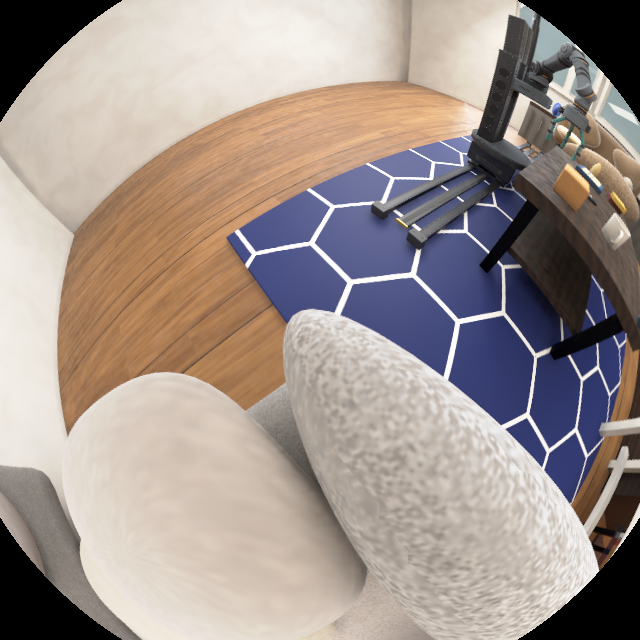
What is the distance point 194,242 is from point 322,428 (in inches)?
43.20

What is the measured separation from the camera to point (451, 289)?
27.78 inches

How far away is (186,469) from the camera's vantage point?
0.429 ft

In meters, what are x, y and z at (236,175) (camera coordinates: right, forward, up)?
(-0.504, 1.112, 0.872)

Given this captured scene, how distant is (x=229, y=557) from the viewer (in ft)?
0.313

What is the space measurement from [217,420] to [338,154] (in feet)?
4.697

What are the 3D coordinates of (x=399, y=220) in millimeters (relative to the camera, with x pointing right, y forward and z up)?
(322, 818, 403)

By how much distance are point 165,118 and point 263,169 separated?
1.908 m

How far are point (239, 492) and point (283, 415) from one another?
12.29 inches

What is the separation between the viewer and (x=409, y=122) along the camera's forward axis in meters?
1.302

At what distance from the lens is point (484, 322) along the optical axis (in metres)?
0.650

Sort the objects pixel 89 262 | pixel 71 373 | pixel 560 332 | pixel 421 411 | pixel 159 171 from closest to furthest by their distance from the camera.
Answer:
pixel 421 411 < pixel 560 332 < pixel 71 373 < pixel 89 262 < pixel 159 171

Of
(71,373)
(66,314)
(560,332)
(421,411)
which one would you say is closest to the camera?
(421,411)

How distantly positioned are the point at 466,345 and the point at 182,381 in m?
0.756

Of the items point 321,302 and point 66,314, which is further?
point 66,314

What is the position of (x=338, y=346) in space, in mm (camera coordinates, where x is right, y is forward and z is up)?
(11, 137, -16)

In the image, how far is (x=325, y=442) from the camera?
114mm

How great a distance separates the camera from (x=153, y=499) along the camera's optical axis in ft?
0.375

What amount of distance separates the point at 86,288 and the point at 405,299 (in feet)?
6.365

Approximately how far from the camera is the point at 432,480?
6.9 cm

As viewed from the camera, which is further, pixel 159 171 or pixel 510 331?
pixel 159 171

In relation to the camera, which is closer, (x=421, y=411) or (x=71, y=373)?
(x=421, y=411)

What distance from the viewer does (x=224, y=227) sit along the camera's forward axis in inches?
36.85
